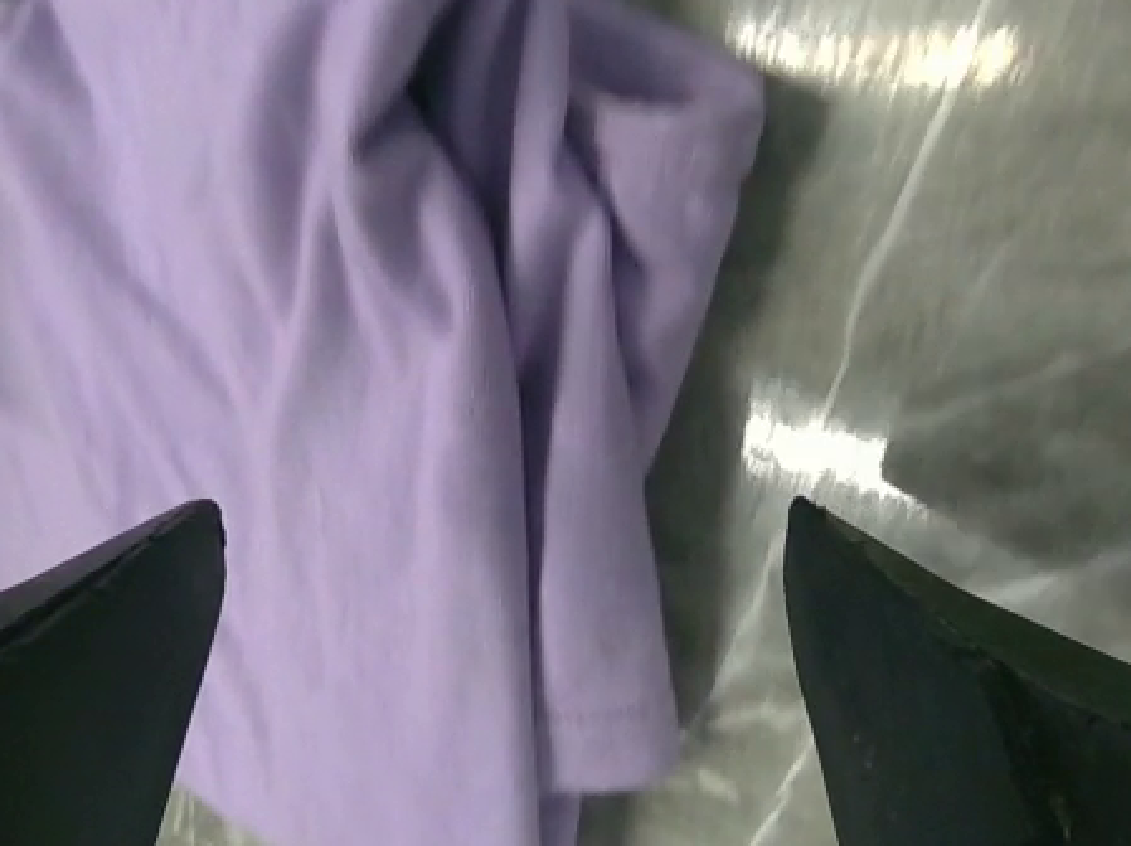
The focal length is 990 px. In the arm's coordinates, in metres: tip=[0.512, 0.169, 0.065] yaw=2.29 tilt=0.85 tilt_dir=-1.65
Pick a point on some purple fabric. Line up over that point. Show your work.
Purple fabric: at (316, 220)
Where the gripper would land: (575, 487)
Error right in the picture ~ -0.051 m
Error up in the picture ~ 0.041 m
Picture right, in the arm's axes = (cos(yaw), sin(yaw)) = (cos(2.29), sin(2.29)) = (-0.659, 0.752)
Picture up, in the arm's axes = (-sin(yaw), cos(yaw)) = (-0.752, -0.659)
Move = error right * picture right + error up * picture up = -0.051 * (-0.659, 0.752) + 0.041 * (-0.752, -0.659) = (0.003, -0.065) m
New position = tip + move = (0.512, 0.169) + (0.003, -0.065) = (0.515, 0.104) m
Length of the move = sqrt(0.003**2 + (-0.065)**2) = 0.065 m
Lined up before the move (within 0.02 m)? 0.065 >= 0.02, so no
